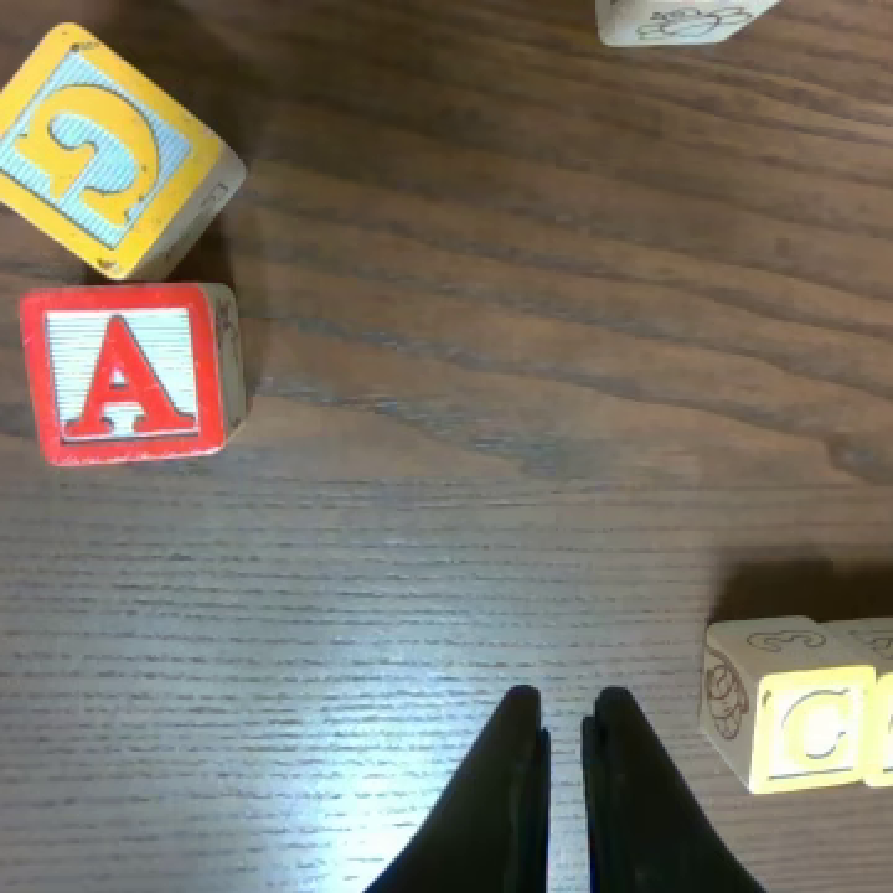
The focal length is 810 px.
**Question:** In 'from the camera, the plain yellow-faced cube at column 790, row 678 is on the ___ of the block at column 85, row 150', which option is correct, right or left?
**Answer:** right

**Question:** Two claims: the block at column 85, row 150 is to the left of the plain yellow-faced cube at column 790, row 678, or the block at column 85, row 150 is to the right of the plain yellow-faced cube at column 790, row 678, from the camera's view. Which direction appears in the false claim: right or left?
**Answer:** right

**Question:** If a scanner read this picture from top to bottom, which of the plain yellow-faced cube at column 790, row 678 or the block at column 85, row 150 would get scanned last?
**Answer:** the plain yellow-faced cube

